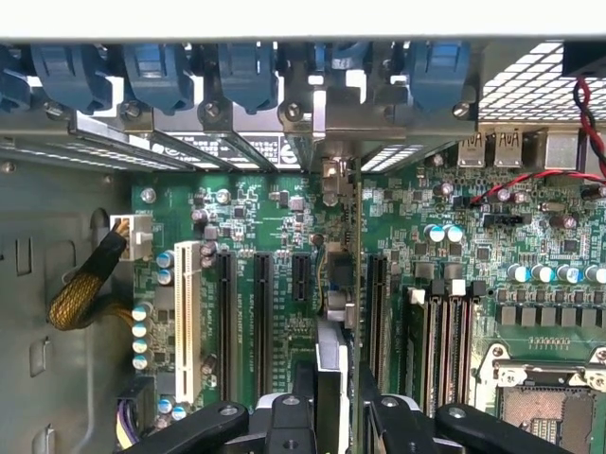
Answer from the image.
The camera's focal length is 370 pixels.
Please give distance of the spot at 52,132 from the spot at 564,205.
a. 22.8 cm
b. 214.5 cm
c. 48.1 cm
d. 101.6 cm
a
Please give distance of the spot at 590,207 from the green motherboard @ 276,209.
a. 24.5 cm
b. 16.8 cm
b
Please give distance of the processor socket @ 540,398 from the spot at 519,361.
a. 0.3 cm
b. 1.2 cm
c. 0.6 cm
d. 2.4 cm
d
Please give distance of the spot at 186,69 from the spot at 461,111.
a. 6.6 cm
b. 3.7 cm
a
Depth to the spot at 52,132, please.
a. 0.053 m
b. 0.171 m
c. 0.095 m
c
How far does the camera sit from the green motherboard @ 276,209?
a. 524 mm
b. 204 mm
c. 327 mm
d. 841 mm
b
